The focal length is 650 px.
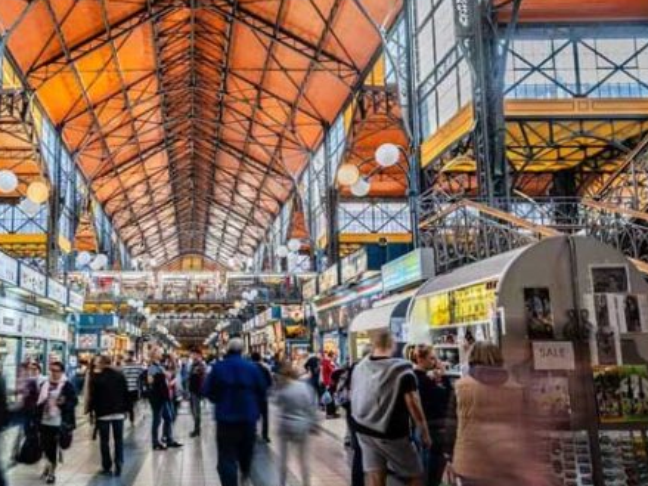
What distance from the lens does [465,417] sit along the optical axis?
404 centimetres

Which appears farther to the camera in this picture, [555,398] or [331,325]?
[331,325]

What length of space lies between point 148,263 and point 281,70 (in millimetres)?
35866

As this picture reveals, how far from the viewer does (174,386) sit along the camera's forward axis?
654 inches

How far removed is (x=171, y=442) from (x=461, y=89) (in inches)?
423

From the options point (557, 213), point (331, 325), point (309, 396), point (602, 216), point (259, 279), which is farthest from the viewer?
point (259, 279)

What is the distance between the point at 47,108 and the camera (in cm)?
2313

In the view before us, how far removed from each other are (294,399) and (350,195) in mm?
19540

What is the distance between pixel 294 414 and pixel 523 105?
40.1 feet

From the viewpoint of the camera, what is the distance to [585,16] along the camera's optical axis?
1883 cm

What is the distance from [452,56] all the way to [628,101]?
4130 millimetres

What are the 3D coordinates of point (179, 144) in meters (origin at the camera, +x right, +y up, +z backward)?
(-8.56, 5.75, -37.04)

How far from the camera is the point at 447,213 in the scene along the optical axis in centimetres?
1218

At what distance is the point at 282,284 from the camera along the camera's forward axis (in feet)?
93.6

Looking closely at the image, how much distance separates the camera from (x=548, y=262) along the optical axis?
5953mm

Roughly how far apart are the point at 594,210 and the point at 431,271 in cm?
263

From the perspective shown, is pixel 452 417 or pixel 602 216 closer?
pixel 452 417

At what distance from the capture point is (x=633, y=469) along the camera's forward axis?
18.4 ft

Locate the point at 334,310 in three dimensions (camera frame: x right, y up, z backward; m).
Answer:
(0.15, -2.13, -20.50)

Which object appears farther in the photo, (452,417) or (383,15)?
(383,15)

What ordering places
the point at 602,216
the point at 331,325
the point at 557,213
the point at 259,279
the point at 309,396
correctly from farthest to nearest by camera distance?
the point at 259,279 > the point at 331,325 > the point at 557,213 > the point at 602,216 > the point at 309,396

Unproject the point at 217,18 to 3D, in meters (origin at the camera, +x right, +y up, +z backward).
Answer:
(-4.38, 8.91, -25.81)

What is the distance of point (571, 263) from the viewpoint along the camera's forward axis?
6022mm
